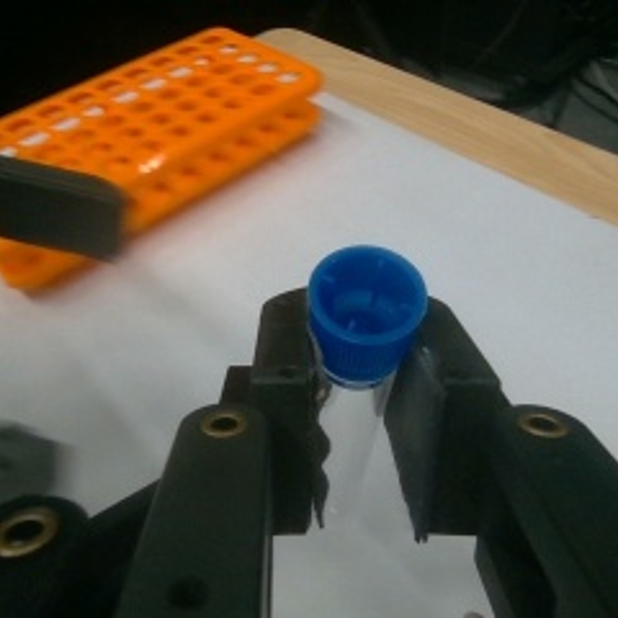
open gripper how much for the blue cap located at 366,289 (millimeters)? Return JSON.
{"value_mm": 17}
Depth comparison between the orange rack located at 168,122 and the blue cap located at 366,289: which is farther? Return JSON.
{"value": "orange rack"}
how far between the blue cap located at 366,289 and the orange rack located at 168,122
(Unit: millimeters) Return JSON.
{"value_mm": 303}
